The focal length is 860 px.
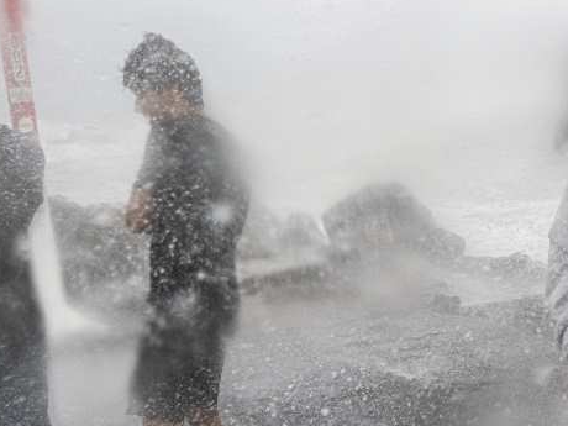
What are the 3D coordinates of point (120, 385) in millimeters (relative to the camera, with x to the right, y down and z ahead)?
(-874, 957, 4887)

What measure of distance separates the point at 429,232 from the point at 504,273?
65 centimetres

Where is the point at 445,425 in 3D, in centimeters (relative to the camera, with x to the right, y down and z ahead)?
(70, 93, 366)

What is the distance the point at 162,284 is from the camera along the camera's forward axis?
2.69 meters

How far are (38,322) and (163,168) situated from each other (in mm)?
681

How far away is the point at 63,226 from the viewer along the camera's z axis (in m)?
5.48

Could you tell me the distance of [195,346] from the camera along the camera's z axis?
2698mm

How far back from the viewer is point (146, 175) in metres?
2.71

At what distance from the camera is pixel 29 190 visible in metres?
2.87

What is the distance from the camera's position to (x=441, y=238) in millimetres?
6240

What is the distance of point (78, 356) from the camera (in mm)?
5373

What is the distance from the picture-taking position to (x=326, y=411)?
13.1 feet

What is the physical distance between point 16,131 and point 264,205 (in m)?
3.66

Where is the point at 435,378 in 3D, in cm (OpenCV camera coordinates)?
(75, 82, 420)

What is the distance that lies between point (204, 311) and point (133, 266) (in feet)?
9.08

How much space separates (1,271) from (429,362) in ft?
7.63

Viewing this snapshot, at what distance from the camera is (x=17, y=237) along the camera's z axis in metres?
2.86
